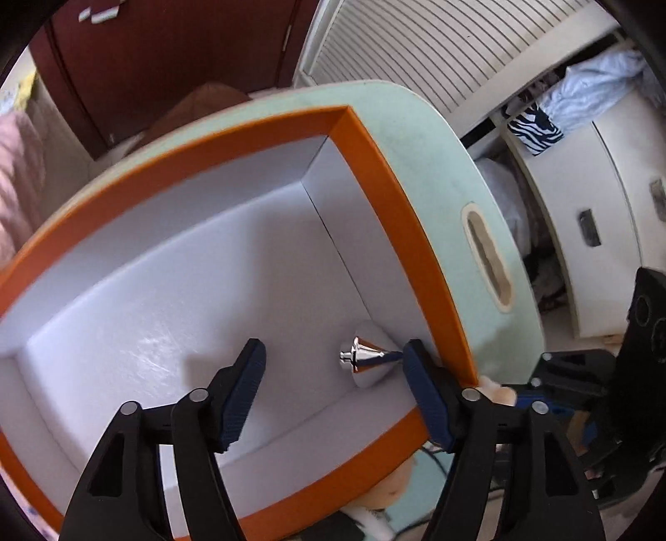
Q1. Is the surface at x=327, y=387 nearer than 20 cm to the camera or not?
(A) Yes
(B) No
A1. (A) Yes

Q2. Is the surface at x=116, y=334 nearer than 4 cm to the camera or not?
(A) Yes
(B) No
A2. (B) No

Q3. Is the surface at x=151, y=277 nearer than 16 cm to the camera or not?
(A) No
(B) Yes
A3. (B) Yes

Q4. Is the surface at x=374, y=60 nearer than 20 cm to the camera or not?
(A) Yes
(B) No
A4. (B) No

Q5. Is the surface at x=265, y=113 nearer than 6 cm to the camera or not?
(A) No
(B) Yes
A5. (A) No

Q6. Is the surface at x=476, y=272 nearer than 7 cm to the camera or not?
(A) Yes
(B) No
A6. (B) No

